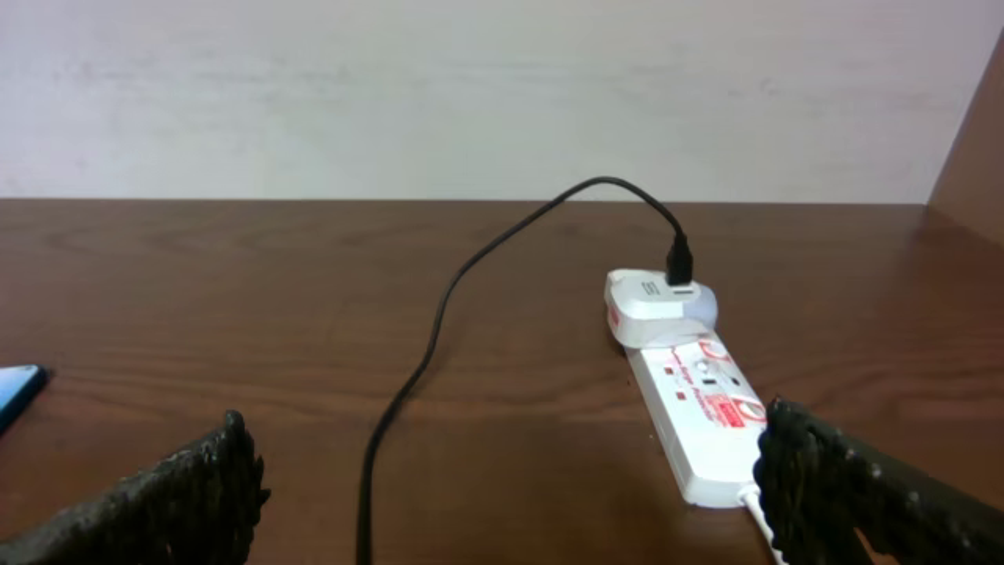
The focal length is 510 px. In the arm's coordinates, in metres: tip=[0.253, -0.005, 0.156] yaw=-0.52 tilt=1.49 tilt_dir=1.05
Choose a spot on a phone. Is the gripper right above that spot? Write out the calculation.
Phone: pixel (29, 377)
Where the gripper would land: below the picture
Error right in the picture ≈ -0.308 m
Error up in the picture ≈ 0.190 m
Picture right, in the arm's axes = (cos(yaw), sin(yaw)) = (cos(-0.52), sin(-0.52)) = (0.868, -0.497)
Picture up, in the arm's axes = (-sin(yaw), cos(yaw)) = (0.497, 0.868)
Move = error right * picture right + error up * picture up = -0.308 * (0.868, -0.497) + 0.190 * (0.497, 0.868) = (-0.173, 0.318) m
New position = tip + move = (0.253, -0.005) + (-0.173, 0.318) = (0.080, 0.313) m
Distance to move = sqrt((-0.173)^2 + 0.318^2) = 0.362 m
Lined up (within 0.02 m)? 0.362 >= 0.02, so no
